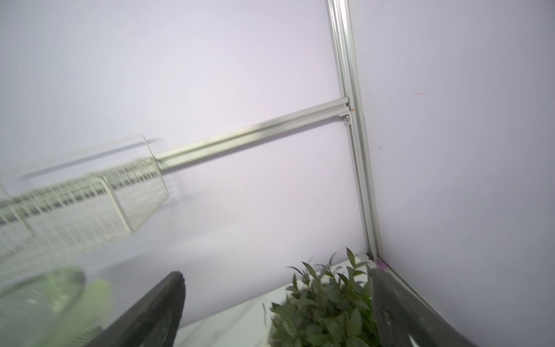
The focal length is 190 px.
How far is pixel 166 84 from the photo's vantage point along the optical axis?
0.387 metres

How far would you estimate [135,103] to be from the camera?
1.261 ft

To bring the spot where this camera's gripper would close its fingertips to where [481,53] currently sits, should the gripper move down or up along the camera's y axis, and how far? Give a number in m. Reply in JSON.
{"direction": "up", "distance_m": 0.171}

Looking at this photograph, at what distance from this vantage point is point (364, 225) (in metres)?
0.550

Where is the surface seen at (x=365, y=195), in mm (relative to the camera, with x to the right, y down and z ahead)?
(240, 68, 513)

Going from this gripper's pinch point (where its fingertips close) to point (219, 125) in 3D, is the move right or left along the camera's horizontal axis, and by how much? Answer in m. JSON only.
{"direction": "left", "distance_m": 0.118}

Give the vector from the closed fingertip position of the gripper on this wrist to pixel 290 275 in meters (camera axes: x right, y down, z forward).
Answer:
(0.047, 0.230, 0.450)

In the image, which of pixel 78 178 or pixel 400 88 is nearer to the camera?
pixel 400 88

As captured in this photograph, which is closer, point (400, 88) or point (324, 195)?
point (400, 88)

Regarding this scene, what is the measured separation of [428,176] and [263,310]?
1.450 feet

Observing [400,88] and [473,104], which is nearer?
[473,104]

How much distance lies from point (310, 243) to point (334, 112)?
33.0 centimetres

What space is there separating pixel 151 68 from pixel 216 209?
1.002 ft

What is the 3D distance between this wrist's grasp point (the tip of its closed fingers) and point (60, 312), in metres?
0.263

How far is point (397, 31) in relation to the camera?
0.309m

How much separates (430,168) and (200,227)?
485 millimetres

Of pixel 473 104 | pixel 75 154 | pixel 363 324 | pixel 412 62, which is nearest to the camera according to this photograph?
pixel 363 324

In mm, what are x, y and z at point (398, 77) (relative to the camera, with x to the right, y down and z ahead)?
(211, -145, 331)

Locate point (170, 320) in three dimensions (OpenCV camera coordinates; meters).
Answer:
(-0.045, 0.061, 0.083)

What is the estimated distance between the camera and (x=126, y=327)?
0.208ft

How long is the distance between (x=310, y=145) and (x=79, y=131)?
0.476 meters

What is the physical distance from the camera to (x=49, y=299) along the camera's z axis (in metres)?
0.298

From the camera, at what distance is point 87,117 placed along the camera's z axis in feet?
1.229

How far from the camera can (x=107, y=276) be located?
1.489 feet

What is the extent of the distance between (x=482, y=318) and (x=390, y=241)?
0.196 metres

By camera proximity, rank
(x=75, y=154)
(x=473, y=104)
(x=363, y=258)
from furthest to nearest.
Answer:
1. (x=363, y=258)
2. (x=75, y=154)
3. (x=473, y=104)

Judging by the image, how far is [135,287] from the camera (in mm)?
472
